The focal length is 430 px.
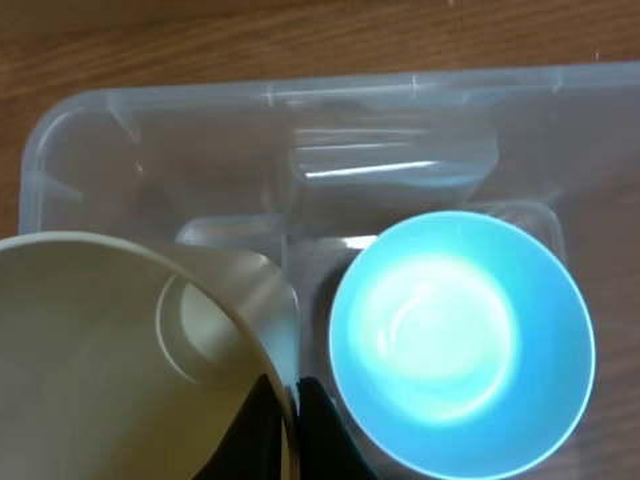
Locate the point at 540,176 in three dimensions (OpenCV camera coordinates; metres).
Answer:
(0.116, -0.033, 0.234)

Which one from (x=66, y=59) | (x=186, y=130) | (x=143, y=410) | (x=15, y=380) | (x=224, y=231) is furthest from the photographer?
(x=66, y=59)

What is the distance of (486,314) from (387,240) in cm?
7.1

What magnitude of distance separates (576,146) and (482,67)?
13.4 cm

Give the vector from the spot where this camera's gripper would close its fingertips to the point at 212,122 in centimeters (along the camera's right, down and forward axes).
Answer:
(-3.2, -7.7, 6.1)

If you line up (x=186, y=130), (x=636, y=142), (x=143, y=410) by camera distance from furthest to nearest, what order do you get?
1. (x=636, y=142)
2. (x=186, y=130)
3. (x=143, y=410)

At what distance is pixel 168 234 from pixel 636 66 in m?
0.234

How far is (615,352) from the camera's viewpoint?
0.273m

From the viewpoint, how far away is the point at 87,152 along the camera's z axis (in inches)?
6.22

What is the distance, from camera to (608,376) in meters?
0.270

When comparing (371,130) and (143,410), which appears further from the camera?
(371,130)

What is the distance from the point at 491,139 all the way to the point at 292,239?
0.136 metres

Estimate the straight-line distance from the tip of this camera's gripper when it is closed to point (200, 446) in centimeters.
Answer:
5.6

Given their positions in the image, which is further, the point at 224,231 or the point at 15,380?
the point at 224,231

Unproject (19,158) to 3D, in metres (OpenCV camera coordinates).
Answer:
(-0.208, -0.057, 0.285)

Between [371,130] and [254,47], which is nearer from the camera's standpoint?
[371,130]

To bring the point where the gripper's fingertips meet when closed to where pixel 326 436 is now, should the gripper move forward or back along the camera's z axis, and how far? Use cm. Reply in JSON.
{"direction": "back", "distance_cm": 2.9}

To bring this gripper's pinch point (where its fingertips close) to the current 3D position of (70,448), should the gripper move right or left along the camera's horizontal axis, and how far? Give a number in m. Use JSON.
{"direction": "left", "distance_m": 0.061}

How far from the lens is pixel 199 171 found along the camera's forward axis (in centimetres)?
19.2

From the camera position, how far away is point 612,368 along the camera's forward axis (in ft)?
0.889

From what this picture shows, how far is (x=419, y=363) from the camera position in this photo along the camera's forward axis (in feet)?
0.757

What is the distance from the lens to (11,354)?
0.104 metres

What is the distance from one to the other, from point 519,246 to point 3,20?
349 millimetres

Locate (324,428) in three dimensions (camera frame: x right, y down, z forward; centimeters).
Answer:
(0.1, 3.0, 6.9)

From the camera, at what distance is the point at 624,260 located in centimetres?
28.3

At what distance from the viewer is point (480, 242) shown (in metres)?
0.225

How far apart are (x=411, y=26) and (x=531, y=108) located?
181 mm
